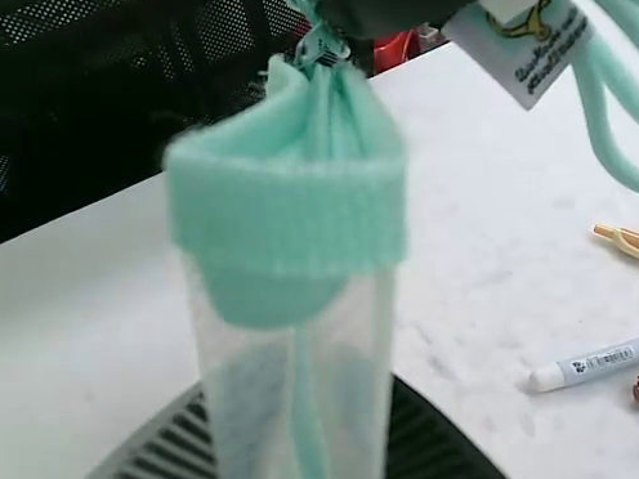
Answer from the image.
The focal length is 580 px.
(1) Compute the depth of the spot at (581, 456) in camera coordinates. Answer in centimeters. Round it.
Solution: 27 cm
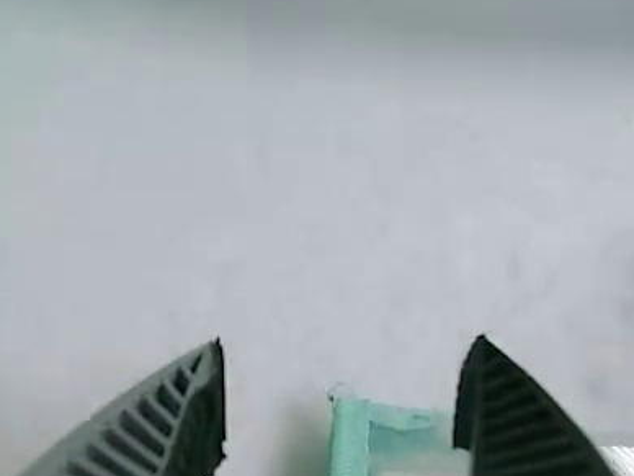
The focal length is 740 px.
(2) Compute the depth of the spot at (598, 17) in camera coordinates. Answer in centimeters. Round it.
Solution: 41 cm
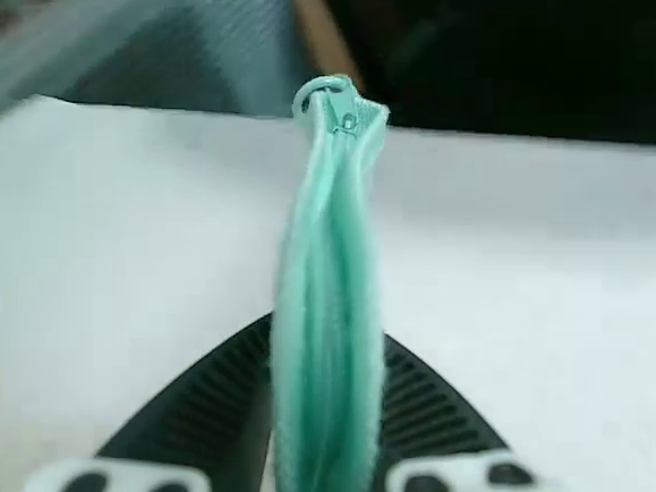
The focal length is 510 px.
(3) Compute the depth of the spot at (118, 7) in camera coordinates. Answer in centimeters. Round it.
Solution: 85 cm
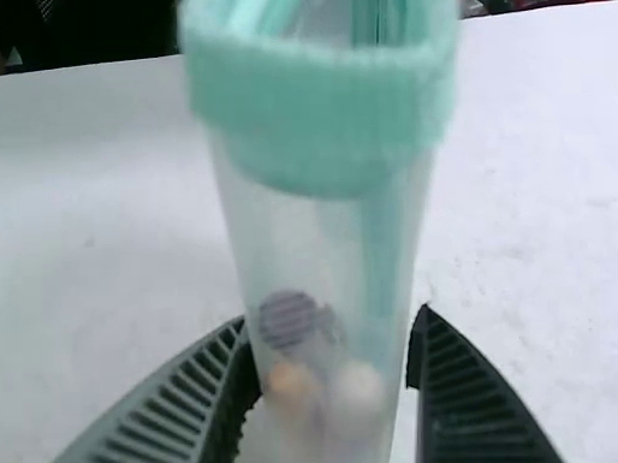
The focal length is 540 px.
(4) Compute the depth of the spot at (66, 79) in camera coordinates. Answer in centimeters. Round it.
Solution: 45 cm
